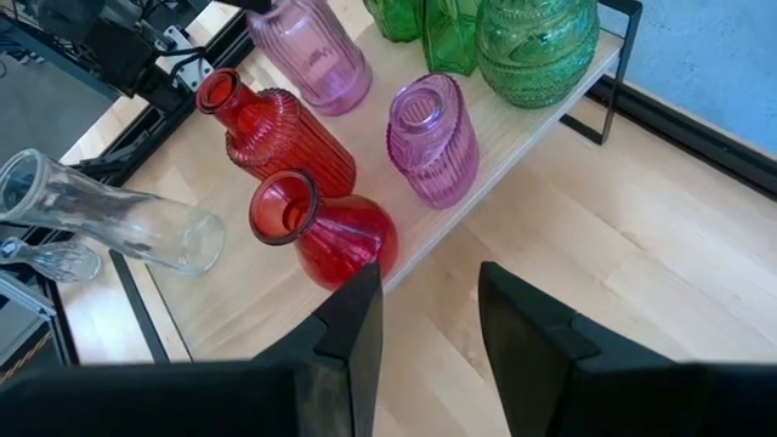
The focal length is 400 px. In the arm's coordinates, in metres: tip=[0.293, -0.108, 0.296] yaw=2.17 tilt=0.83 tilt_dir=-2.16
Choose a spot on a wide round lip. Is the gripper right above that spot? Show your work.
Wide round lip: at (282, 240)
Going straight down, the gripper lands at: (518, 349)
Offset right in the picture ≈ -0.089 m
Offset up in the picture ≈ 0.039 m
Picture right, in the arm's axes = (cos(yaw), sin(yaw)) = (cos(2.17), sin(2.17)) = (-0.564, 0.826)
Picture up, in the arm's axes = (-sin(yaw), cos(yaw)) = (-0.826, -0.564)
Move = offset right × picture right + offset up × picture up = -0.089 × (-0.564, 0.826) + 0.039 × (-0.826, -0.564) = (0.018, -0.096) m
Goal = tip + move = (0.293, -0.108) + (0.018, -0.096) = (0.311, -0.204) m
Length of the move = √(0.018² + (-0.096)²) = 0.098 m
Lined up (within 0.02 m)? 0.098 ≥ 0.02, so no
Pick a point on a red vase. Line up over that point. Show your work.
Red vase: at (341, 231)
Going straight down, the gripper lands at: (518, 349)
Offset right in the picture ≈ -0.076 m
Offset up in the picture ≈ 0.055 m
Picture right, in the arm's axes = (cos(yaw), sin(yaw)) = (cos(2.17), sin(2.17)) = (-0.564, 0.826)
Picture up, in the arm's axes = (-sin(yaw), cos(yaw)) = (-0.826, -0.564)
Move = offset right × picture right + offset up × picture up = -0.076 × (-0.564, 0.826) + 0.055 × (-0.826, -0.564) = (-0.003, -0.094) m
Goal = tip + move = (0.293, -0.108) + (-0.003, -0.094) = (0.290, -0.202) m
Length of the move = √((-0.003)² + (-0.094)²) = 0.094 m
Already lined up (within 0.02 m)? 0.094 ≥ 0.02, so no
